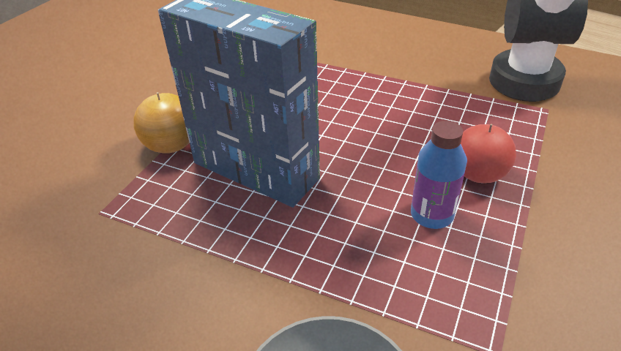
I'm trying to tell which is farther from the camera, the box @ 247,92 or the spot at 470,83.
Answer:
That's the spot at 470,83.
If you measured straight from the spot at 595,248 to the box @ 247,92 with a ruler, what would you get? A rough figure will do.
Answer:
I'd say 404 millimeters.
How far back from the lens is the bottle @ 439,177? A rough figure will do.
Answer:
The camera is 530 millimeters from the bottle @ 439,177.
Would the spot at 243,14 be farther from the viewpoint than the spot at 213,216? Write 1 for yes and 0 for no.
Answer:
0
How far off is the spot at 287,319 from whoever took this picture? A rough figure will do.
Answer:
Depth: 501 millimeters.
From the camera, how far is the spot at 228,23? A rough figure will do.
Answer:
That's 506 millimeters.
